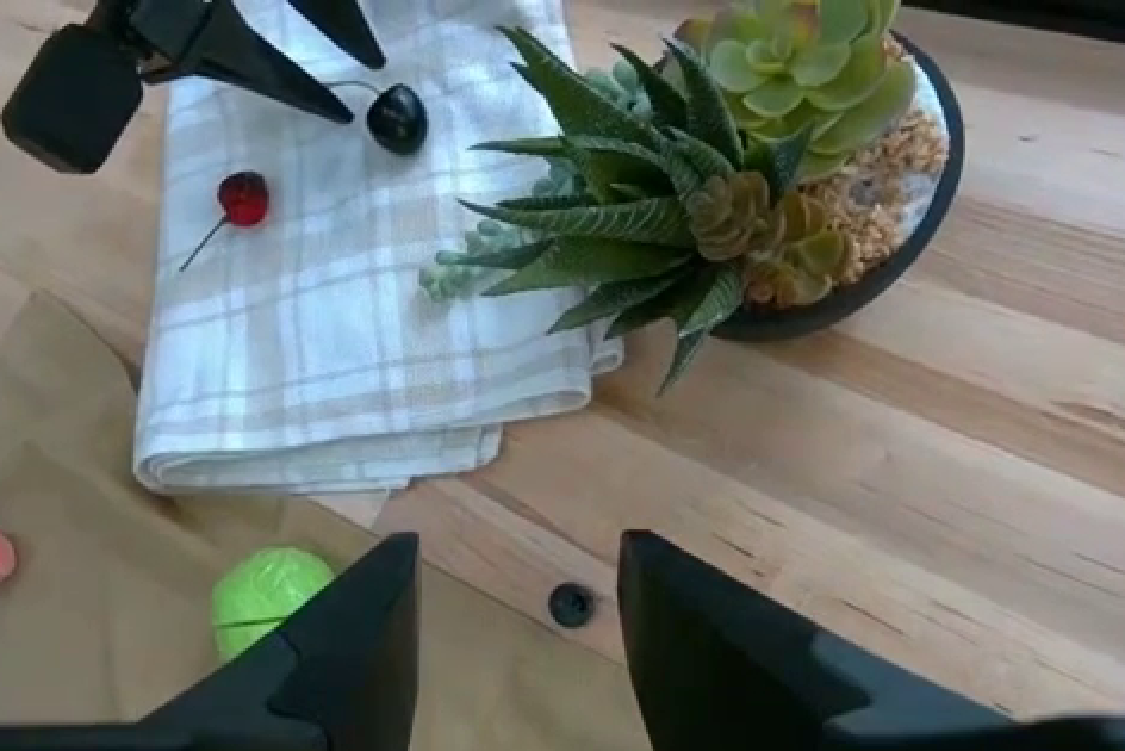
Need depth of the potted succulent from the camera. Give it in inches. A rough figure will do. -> 7 inches
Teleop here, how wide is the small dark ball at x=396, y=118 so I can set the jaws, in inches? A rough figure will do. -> 1 inch
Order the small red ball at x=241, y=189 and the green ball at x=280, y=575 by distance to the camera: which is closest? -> the green ball
